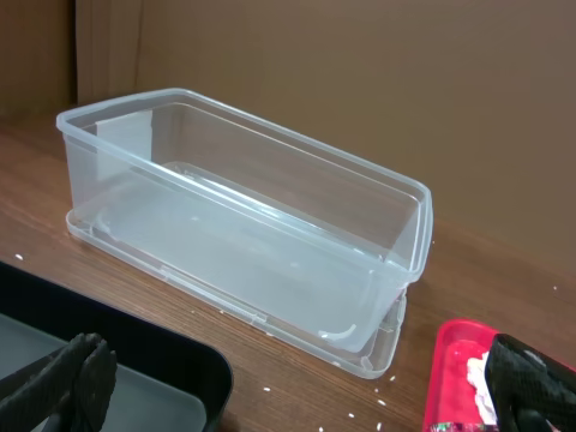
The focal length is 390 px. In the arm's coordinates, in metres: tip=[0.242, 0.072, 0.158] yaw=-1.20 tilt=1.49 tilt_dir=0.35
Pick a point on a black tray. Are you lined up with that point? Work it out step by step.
Black tray: pixel (0, 317)
Spot straight below the gripper: below the image
Offset right in the image ≈ -0.167 m
Offset up in the image ≈ 0.129 m
Image right, in the arm's axes = (cos(yaw), sin(yaw)) = (cos(-1.20), sin(-1.20)) = (0.362, -0.932)
Image up, in the arm's axes = (-sin(yaw), cos(yaw)) = (0.932, 0.362)
Move = offset right × image right + offset up × image up = -0.167 × (0.362, -0.932) + 0.129 × (0.932, 0.362) = (0.060, 0.202) m
Target = tip + move = (0.242, 0.072) + (0.060, 0.202) = (0.302, 0.274) m
Distance to move = √(0.060² + 0.202²) = 0.211 m
Lined up (within 0.02 m)? 0.211 ≥ 0.02, so no
